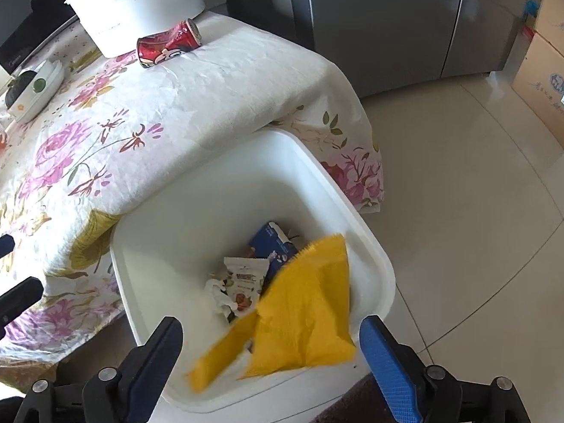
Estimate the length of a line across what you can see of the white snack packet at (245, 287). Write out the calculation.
Real size ≈ 6.2 cm
Endpoints: (224, 287), (262, 287)
Size in pixels = 262 − 224 = 38 px
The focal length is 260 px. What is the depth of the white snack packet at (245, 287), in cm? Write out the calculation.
Depth = focal length × real size / size in pixels = 260 × 6.2 / 38 = 42.4 cm
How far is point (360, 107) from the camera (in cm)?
25.4
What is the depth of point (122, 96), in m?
0.26
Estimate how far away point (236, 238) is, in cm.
42.3
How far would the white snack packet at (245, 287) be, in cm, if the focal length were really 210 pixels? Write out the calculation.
Depth = focal length × real size / size in pixels = 210 × 6.2 / 38 = 34.3 cm
